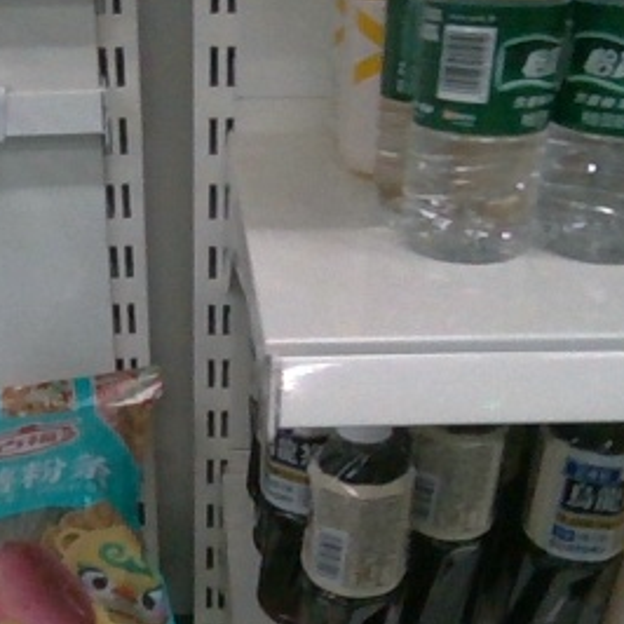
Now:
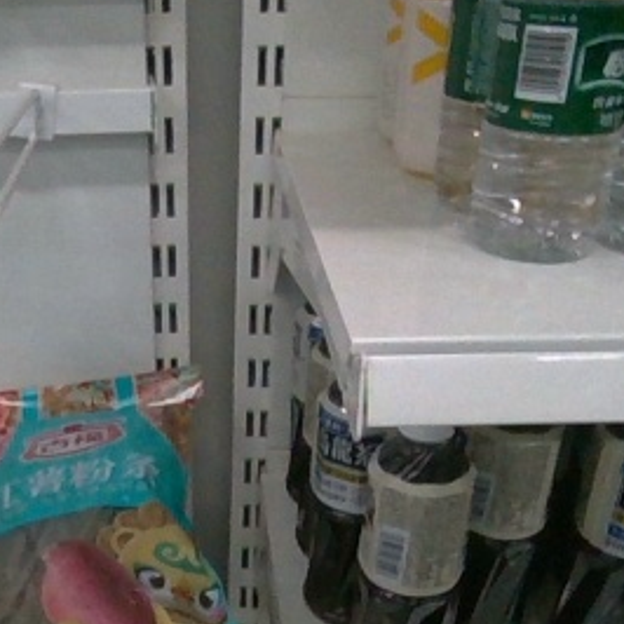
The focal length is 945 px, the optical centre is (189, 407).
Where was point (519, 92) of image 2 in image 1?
[441, 92]
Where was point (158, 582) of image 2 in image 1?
[100, 583]
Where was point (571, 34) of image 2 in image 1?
[490, 34]
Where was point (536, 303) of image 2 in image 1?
[458, 304]
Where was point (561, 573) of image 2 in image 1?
[512, 574]
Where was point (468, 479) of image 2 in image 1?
[406, 480]
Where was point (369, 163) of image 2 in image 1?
[316, 163]
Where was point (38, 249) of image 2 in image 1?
out of view
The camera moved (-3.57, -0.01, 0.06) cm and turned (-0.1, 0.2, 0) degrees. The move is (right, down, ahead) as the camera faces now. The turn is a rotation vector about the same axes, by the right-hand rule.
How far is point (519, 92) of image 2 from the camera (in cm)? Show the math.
Match in image 1: (441, 92)
Lens distortion: small
With the camera's turn undone = (441, 92) rotated by (0.1, -0.2, 0) degrees = (438, 90)
Shift in x = 438 - 519 = -81 px
Pixels from centre = 438 - 189 = 249 px
Depth = (focal length × move right - pixels from centre × move ahead) / shift = (945 × (-3.57) - 249 × 0.06) / (-81) = (-3373.65 - 14.94) / (-81) = -3388.59 / (-81) = 41.8 cm
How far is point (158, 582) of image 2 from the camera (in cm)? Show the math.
Match in image 1: (100, 583)
Lens distortion: small
With the camera's turn undone = (100, 583) rotated by (0.1, -0.2, 0) degrees = (97, 581)
Shift in x = 97 - 158 = -61 px
Pixels from centre = 97 - 189 = -92 px
Depth = (focal length × move right - pixels from centre × move ahead) / shift = (945 × (-3.57) - (-92) × 0.06) / (-61) = (-3373.65 - (-5.52)) / (-61) = -3368.13 / (-61) = 55.2 cm
